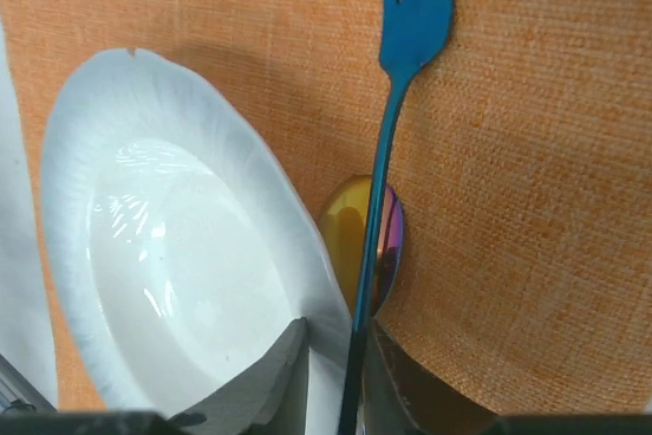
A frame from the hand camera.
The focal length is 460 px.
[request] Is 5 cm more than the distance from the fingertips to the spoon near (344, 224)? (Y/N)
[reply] Y.
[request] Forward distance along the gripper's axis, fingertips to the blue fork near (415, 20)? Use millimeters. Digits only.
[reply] 54
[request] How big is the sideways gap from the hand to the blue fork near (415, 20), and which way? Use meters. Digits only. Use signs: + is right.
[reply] 0.022
